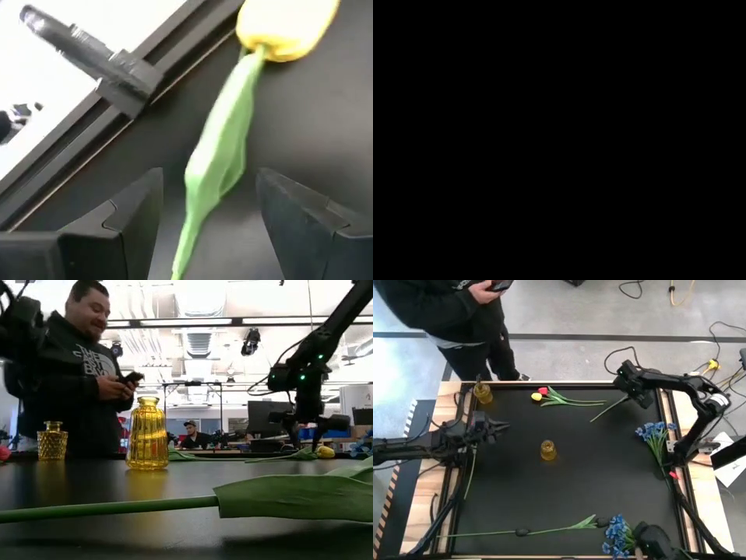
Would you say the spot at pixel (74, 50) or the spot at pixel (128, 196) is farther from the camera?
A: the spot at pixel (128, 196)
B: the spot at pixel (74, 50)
B
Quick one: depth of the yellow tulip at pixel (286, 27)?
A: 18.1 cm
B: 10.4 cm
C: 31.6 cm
B
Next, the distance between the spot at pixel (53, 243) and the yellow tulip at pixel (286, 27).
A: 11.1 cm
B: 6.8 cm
A
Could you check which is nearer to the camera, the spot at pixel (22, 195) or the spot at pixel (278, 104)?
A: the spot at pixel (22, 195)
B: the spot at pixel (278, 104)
B
